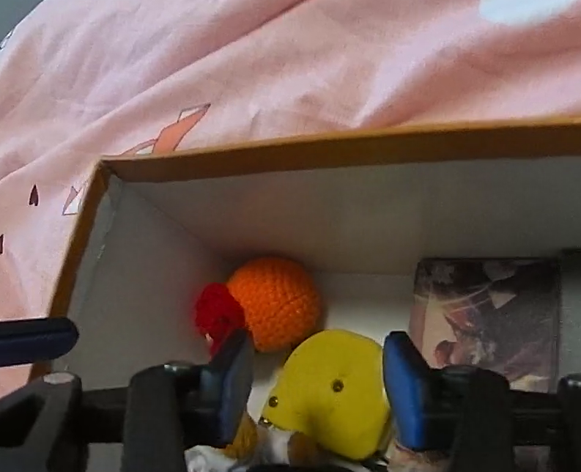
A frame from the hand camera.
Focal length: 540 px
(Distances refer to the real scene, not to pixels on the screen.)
- I'd like to know the distance between point 108,231 and point 132,357.
- About 5.2 cm
- Is it more than 43 cm from the camera to point 108,231? Answer yes or no.
- No
- Range to point 64,124?
- About 37.9 cm
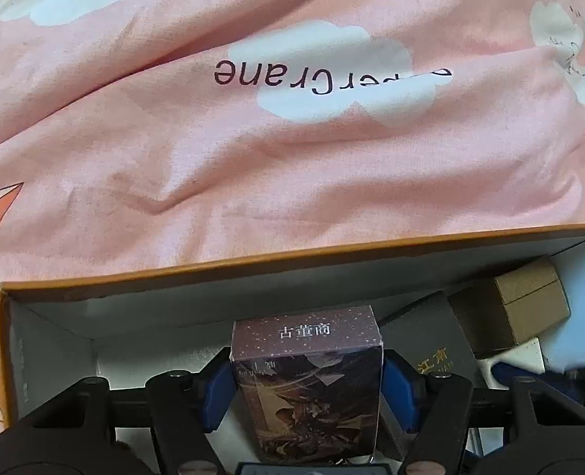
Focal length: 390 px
- I'd like to know the distance between point 115,59 and point 279,451.
- About 23.6 cm
- Is it more than 28 cm from the camera to point 23,239? Answer yes or no.
- No
- Range to point 310,110?
- About 24.7 cm
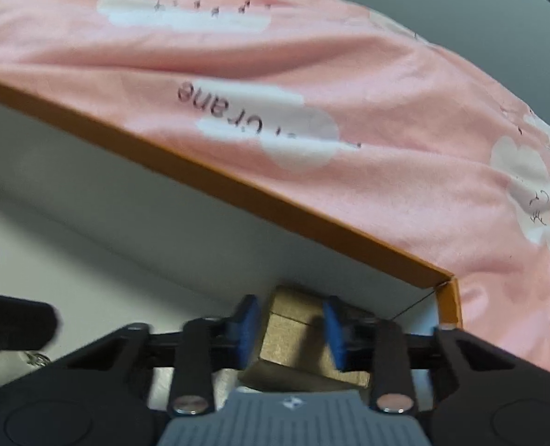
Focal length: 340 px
- I'd like to know the distance between point 280,173 and point 449,32.
- About 166.7 cm
- Is it more than 40 cm from the camera to point 280,173? Answer yes or no.
- No
- Range to point 467,305?
- About 25.4 cm
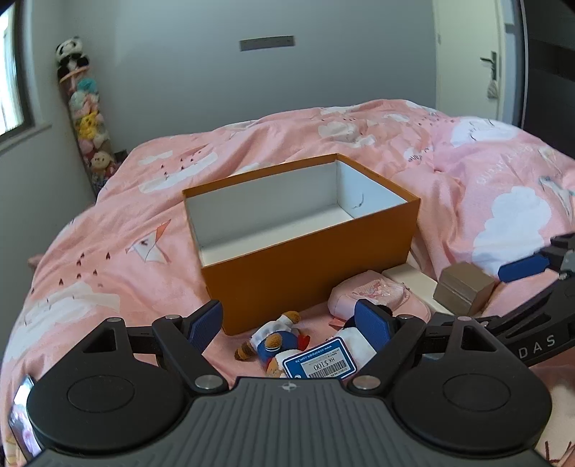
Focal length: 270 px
- I'd like to know the distance between point 161,234 and point 153,171.
- About 43.2 cm
- Is it more than 60 cm from the camera to point 153,171? Answer yes or no.
- Yes
- Range to point 212,40?
- About 157.8 cm
